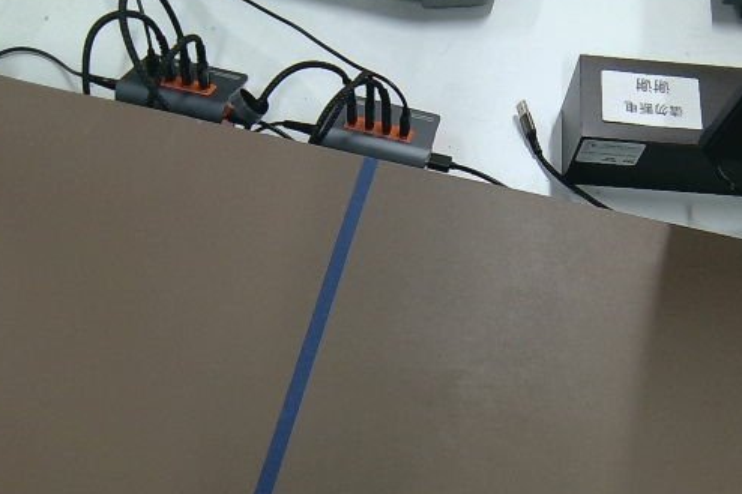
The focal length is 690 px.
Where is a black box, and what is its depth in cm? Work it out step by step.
Location: (661, 120)
Edge pixels: (646, 188), (657, 62)
Apparent size = sqrt((657 - 646)^2 + (188 - 62)^2) = 126 px
Real size ≈ 10.1 cm
Distance from the camera = focal length * real size / apparent size = 690 * 10.1 / 126 = 55.3 cm
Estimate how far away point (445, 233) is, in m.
0.47
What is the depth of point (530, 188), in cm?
60.0
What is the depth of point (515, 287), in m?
0.46
